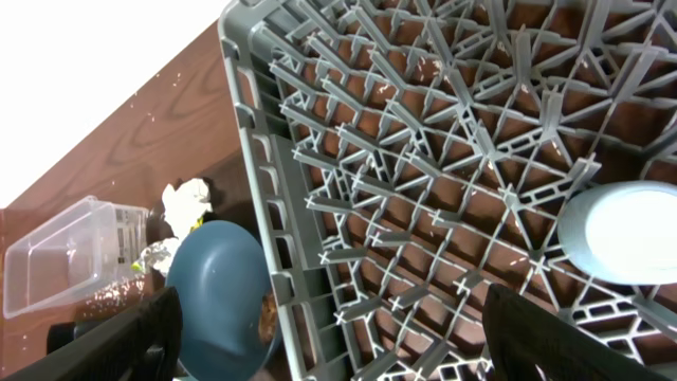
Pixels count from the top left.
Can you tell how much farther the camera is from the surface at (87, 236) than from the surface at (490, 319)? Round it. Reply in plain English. Compared with the surface at (490, 319), the surface at (87, 236) is farther from the lens by 57 centimetres.
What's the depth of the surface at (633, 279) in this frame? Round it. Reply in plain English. The camera depth at the surface at (633, 279) is 19 centimetres.
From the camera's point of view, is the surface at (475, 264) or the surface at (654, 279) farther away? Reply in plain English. Seen from the camera, of the surface at (654, 279) and the surface at (475, 264) the further one is the surface at (475, 264).
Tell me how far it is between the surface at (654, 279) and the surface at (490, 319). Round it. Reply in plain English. The direct distance between the surface at (654, 279) and the surface at (490, 319) works out to 16 centimetres.
